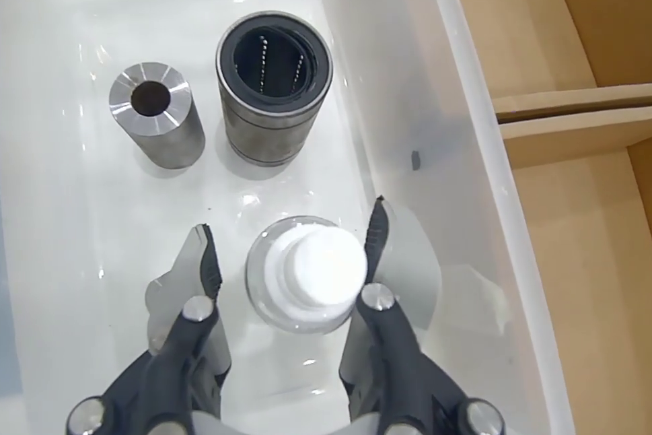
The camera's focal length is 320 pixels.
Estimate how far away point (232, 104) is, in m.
0.141
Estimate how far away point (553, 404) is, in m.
0.107
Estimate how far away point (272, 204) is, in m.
0.204
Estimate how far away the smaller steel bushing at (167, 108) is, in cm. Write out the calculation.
Physical span ≈ 3.5 cm
Endpoints: (132, 138), (190, 90)
Span in the image = √((190 - 132)² + (138 - 90)²) = 75 px
Distance from the camera = focal length · physical span / span in the image = 320 · 3.5 / 75 = 14.9 cm
